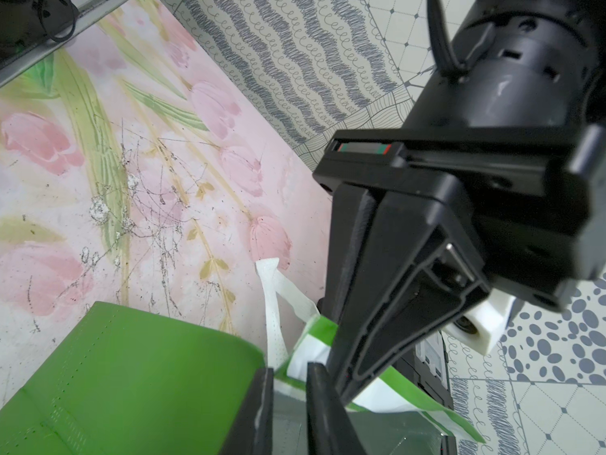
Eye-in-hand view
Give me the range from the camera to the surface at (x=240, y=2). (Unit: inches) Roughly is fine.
About 18in
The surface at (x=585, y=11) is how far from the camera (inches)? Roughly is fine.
About 4in
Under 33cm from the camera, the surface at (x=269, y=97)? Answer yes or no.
No
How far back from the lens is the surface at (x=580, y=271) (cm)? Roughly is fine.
About 9cm
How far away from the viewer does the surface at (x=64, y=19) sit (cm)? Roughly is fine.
About 30cm
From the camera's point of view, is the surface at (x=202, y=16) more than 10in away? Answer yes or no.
Yes
